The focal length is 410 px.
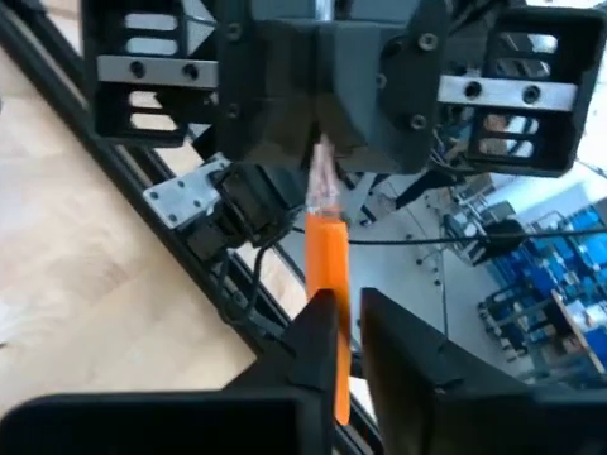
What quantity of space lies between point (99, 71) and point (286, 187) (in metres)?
0.269

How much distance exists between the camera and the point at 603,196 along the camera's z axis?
4054 millimetres

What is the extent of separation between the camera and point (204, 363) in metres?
0.402

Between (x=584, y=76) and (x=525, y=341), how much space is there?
496.6 centimetres

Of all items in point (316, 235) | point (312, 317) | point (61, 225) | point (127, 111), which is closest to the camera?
point (312, 317)

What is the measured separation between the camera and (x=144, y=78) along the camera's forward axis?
15.5cm

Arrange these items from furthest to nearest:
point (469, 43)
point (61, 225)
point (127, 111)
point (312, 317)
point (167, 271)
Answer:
point (167, 271), point (61, 225), point (127, 111), point (469, 43), point (312, 317)

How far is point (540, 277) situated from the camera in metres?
4.522

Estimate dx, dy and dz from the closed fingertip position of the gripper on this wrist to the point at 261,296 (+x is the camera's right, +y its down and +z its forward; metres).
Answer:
(-0.063, 0.065, 0.396)

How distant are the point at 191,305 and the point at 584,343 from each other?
177.48 inches

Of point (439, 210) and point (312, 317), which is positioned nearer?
point (312, 317)

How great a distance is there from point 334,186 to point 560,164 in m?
0.098

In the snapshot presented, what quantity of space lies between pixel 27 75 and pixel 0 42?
4.1 cm

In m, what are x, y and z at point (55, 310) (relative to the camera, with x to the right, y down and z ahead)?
(-0.193, 0.065, 0.317)

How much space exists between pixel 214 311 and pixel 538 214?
463.5 centimetres

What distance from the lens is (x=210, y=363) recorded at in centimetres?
40.8

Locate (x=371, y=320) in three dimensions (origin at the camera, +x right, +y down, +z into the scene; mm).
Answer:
(15, 21, 90)

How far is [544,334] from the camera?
4287mm

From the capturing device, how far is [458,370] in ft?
0.204

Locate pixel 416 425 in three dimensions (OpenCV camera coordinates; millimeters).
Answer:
(18, 32, 65)

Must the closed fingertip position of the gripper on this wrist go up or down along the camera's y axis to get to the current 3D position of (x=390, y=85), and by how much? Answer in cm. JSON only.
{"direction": "up", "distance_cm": 6.7}

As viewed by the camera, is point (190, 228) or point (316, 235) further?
point (190, 228)

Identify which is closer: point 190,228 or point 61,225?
point 61,225

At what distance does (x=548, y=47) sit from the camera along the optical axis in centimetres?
15.0

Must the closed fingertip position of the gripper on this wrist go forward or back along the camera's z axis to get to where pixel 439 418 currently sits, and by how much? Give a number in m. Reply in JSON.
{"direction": "back", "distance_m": 0.054}

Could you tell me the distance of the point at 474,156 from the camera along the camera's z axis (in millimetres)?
160

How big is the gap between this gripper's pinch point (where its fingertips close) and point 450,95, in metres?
0.088
